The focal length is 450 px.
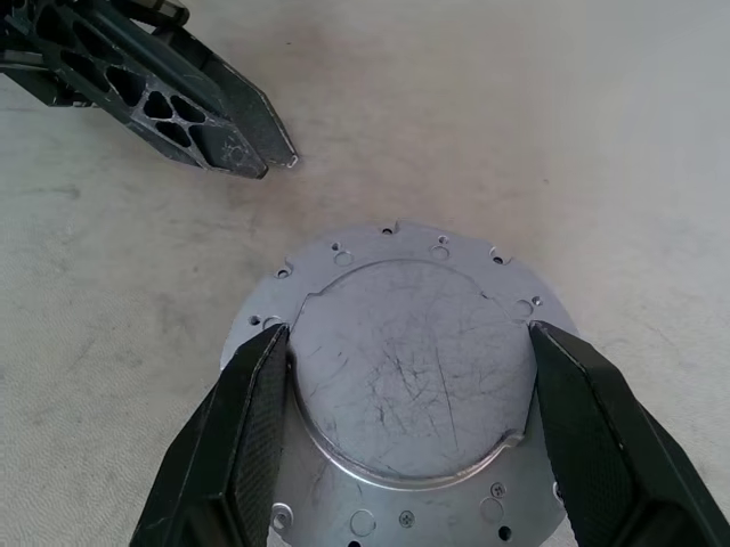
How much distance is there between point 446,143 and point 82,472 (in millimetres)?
178

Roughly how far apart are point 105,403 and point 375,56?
196 millimetres

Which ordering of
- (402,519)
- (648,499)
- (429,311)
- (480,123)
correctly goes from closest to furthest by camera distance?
(648,499) → (402,519) → (429,311) → (480,123)

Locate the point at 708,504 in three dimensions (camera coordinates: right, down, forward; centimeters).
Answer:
(4.7, 3.1, 6.1)

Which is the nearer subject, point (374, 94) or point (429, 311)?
point (429, 311)

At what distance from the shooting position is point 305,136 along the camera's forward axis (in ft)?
0.644

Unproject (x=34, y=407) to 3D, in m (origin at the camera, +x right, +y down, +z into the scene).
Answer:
(-0.095, 0.039, 0.131)

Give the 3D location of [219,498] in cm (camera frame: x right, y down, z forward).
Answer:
(-1.9, 3.1, 6.1)

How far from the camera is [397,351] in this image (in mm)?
100

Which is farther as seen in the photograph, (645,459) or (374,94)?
(374,94)

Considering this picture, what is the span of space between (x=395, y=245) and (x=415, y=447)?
5.2cm

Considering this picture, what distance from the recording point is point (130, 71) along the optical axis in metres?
0.110

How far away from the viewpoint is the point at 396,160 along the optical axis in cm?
19.2

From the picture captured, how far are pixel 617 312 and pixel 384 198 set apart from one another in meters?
0.094

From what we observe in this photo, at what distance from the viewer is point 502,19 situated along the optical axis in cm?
25.6

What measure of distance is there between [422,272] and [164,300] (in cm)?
9.0

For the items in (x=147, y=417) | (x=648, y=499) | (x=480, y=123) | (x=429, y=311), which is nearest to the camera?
(x=648, y=499)

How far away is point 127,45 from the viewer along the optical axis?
0.352 feet

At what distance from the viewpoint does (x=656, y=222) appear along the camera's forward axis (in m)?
0.183

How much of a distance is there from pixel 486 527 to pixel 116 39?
0.134 m

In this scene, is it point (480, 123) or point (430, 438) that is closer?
point (430, 438)

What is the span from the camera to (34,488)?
0.120 metres

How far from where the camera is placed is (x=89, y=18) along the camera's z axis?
0.106 m
